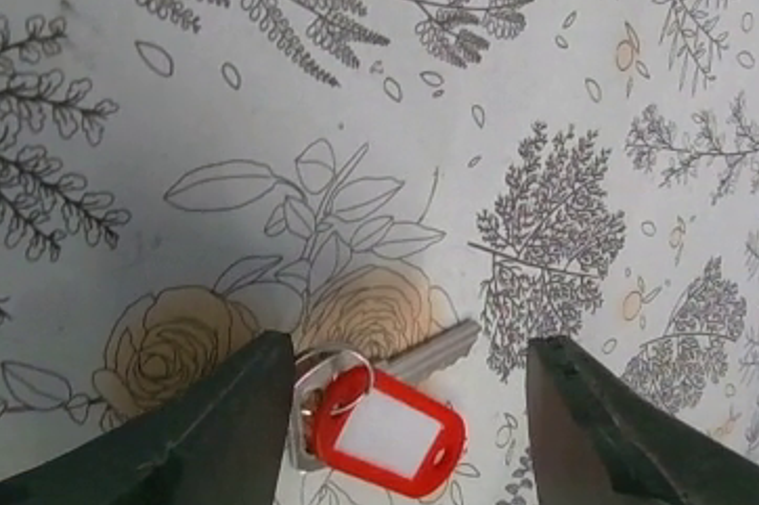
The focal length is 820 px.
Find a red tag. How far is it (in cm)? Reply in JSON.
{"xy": [399, 441], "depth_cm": 17.7}
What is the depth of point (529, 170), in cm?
18.8
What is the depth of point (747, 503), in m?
0.074
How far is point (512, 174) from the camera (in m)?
0.184
